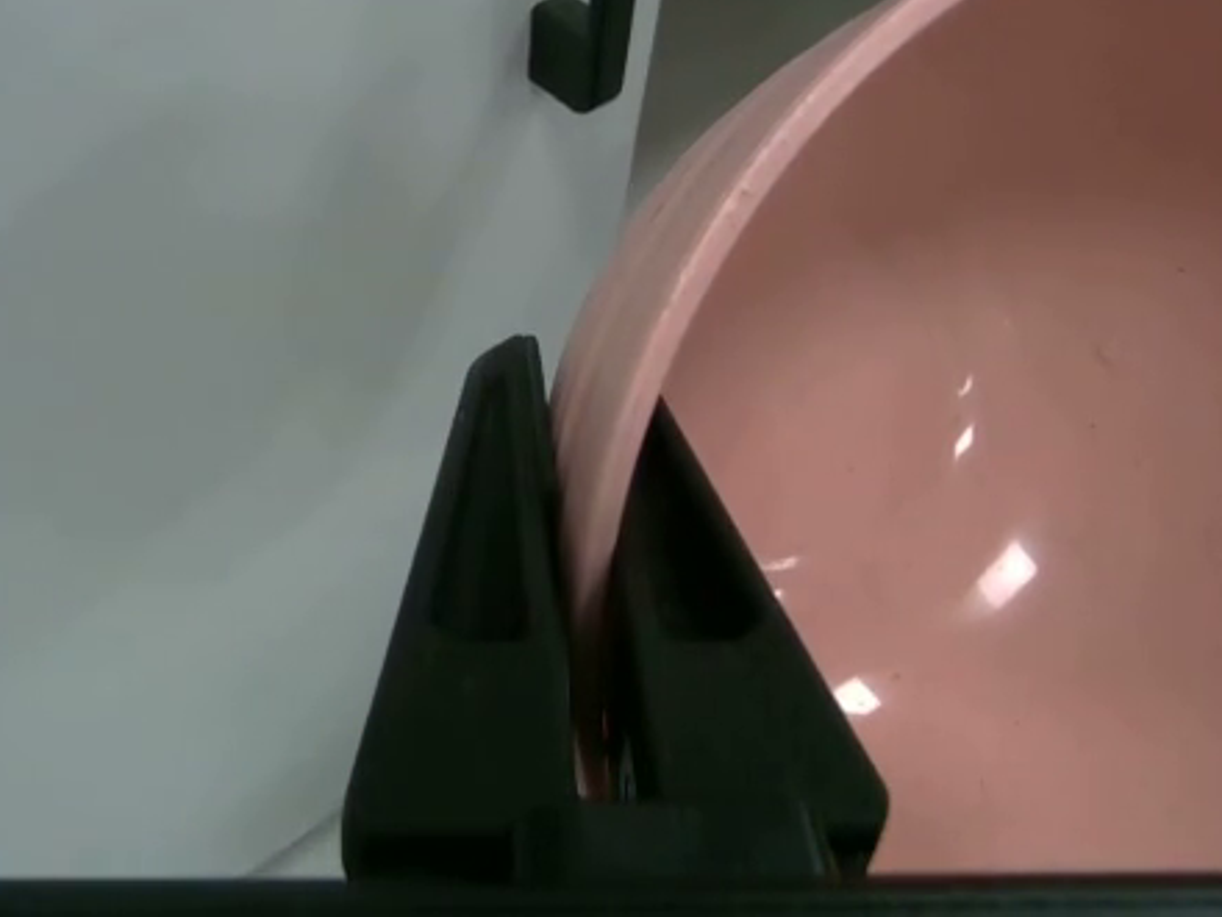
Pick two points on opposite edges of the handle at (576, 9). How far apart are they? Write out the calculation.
Physical span ~ 2.3 cm
Edges: (538, 4), (632, 18)
Apparent span = sqrt((632 - 538)**2 + (18 - 4)**2) = 95 px
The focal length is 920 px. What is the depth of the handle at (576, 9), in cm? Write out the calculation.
Distance = focal length * physical span / apparent span = 920 * 2.3 / 95 = 22.3 cm
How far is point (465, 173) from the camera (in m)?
0.244
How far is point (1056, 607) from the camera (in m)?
0.168
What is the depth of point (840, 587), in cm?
16.8
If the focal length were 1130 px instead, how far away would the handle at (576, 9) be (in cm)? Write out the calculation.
Distance = focal length * physical span / apparent span = 1130 * 2.3 / 95 = 27.4 cm
